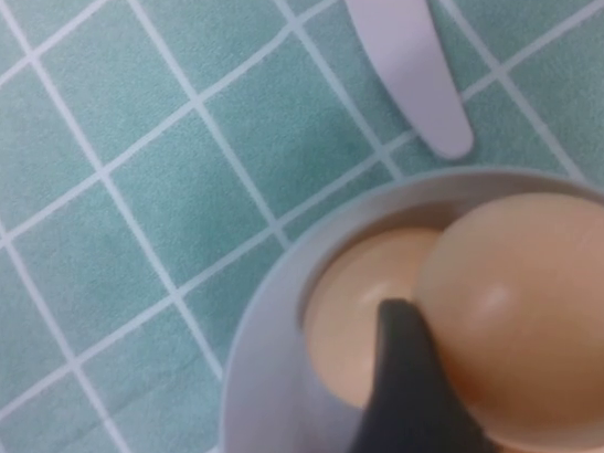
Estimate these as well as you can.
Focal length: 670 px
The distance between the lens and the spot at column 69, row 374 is 214 mm.
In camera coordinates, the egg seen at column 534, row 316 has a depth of 105 mm.
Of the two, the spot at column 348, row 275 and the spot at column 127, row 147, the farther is the spot at column 127, row 147.
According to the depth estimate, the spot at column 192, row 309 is 206 mm from the camera.
